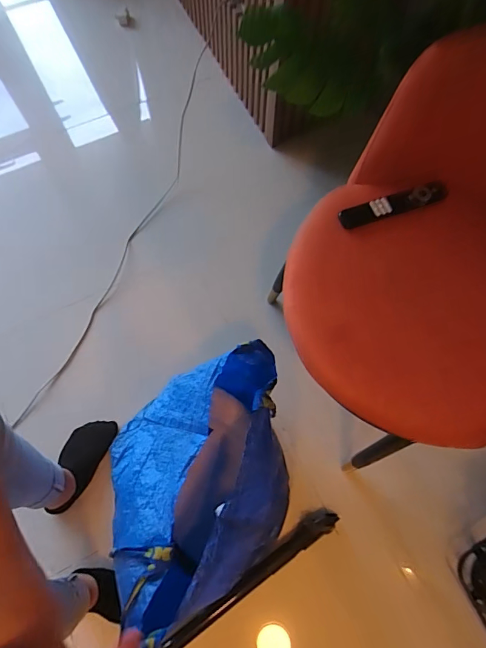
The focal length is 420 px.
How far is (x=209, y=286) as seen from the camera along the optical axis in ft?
4.090

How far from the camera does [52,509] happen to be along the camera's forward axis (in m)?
0.909

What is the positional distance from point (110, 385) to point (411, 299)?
752mm

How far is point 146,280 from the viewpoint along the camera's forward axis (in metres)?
1.180

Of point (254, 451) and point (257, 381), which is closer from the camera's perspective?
point (254, 451)

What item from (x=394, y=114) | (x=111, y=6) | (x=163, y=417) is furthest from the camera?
(x=111, y=6)

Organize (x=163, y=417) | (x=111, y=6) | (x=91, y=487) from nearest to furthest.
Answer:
(x=163, y=417), (x=91, y=487), (x=111, y=6)

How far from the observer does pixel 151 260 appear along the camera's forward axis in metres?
1.190

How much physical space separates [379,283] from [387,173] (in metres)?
0.218

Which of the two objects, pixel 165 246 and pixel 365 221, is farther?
pixel 165 246

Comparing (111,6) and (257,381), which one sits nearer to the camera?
(257,381)

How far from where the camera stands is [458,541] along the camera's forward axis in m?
0.914

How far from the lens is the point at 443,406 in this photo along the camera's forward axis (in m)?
0.647

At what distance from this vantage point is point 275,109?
4.226 ft

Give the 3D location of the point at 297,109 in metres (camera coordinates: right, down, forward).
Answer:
(0.167, -0.653, 1.272)

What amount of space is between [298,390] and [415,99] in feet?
2.153

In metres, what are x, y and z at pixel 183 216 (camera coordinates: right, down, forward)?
(-0.176, -0.321, 1.244)

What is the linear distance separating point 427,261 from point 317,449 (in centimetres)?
51.1

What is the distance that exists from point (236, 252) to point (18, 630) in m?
1.135

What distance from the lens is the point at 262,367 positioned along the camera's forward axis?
0.857 meters

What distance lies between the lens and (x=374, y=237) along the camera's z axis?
2.396 ft

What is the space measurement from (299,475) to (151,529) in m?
0.407

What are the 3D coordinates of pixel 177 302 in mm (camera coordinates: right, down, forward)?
(-189, -62, 1201)
